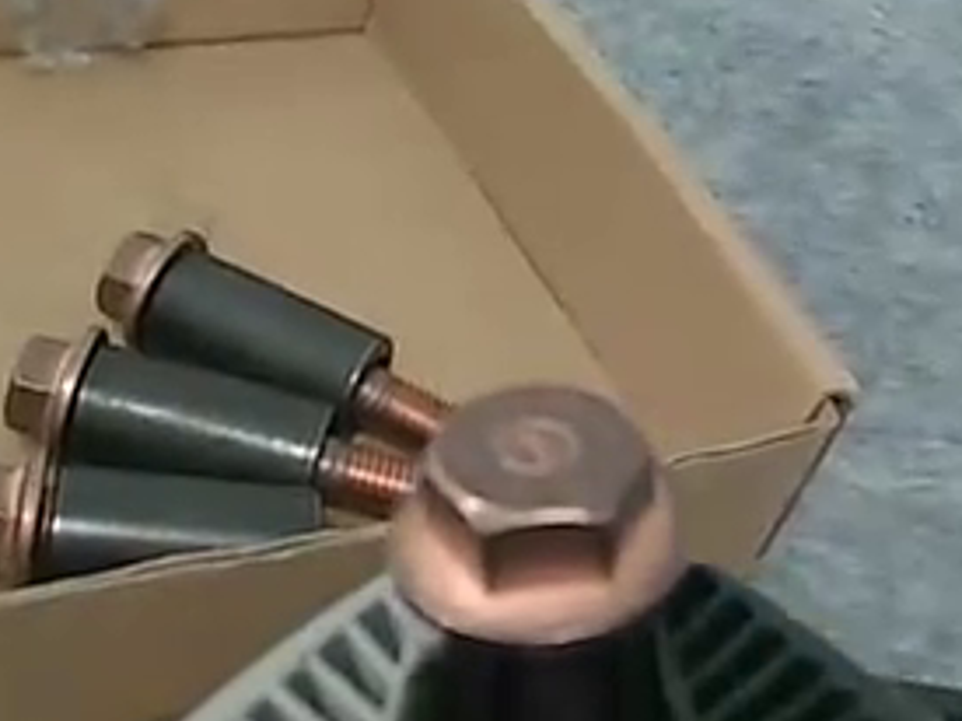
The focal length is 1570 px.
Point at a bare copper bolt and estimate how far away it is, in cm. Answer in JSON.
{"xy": [529, 537], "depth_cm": 11.5}
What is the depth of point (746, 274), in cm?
27.2
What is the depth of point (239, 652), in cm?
22.1
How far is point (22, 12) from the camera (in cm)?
31.7
